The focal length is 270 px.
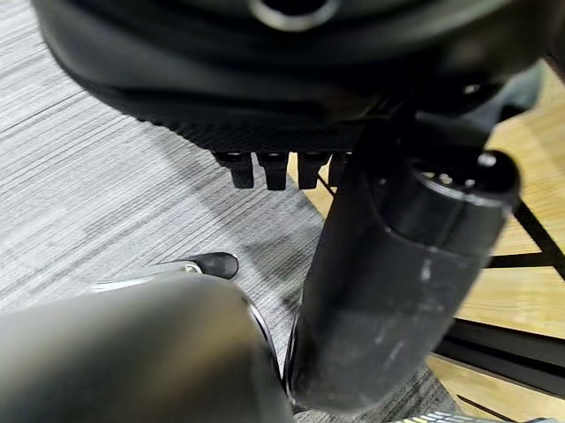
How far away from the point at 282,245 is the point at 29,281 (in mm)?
507

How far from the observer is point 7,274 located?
1.701 feet

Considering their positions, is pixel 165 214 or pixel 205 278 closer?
pixel 205 278

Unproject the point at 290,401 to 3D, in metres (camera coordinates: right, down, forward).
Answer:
(-0.002, 0.068, 0.103)

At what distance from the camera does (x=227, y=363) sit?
9.8 cm

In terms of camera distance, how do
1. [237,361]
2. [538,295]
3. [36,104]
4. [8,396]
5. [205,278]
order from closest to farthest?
[8,396], [237,361], [205,278], [538,295], [36,104]

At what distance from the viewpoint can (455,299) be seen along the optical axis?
2.21 inches

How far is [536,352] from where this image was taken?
298 mm

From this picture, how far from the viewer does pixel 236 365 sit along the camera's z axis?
0.329 feet

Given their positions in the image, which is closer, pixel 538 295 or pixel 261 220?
pixel 538 295

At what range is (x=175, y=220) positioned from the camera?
1.926 ft

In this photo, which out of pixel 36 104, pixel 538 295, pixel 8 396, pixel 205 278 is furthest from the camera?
pixel 36 104

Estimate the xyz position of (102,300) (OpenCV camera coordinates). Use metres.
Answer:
(-0.078, 0.031, 0.109)

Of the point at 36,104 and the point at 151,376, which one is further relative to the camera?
the point at 36,104

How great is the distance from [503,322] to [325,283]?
1.184 feet

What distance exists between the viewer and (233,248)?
59.8 cm

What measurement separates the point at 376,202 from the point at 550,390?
42.3cm

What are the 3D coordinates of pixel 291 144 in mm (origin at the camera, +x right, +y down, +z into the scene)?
(-1, -24, 81)

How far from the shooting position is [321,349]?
0.238 feet

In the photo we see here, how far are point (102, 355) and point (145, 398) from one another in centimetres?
2.0

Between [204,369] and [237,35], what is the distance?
9.7 cm

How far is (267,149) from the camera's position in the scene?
89mm

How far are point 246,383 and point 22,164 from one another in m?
0.745
